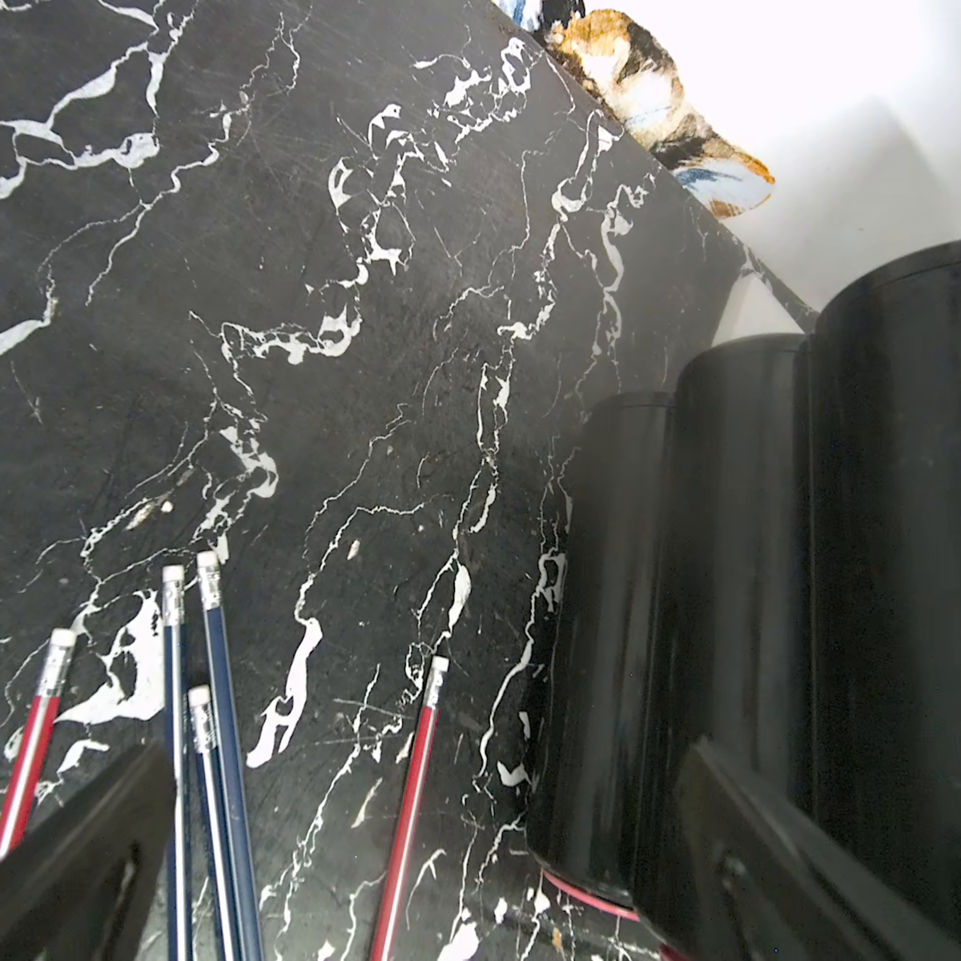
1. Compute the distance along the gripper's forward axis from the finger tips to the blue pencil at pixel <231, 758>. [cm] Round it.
6
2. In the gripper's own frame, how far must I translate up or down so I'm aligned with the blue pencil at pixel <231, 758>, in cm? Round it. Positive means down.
8
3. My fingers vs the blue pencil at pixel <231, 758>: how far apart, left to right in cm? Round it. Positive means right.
-7
